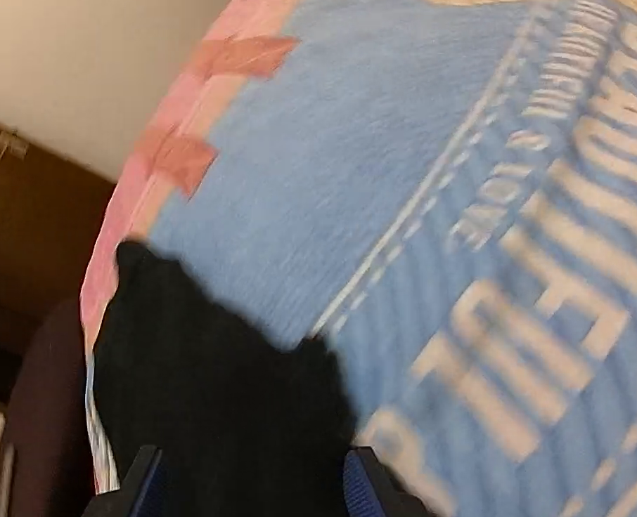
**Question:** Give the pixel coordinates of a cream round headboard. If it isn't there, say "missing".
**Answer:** missing

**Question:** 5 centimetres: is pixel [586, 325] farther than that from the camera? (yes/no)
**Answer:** yes

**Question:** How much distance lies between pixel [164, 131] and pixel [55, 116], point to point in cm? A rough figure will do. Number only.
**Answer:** 168

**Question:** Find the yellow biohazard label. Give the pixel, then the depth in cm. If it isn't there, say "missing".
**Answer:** missing

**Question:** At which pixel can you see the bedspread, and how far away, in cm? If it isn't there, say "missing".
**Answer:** [528, 155], 13 centimetres

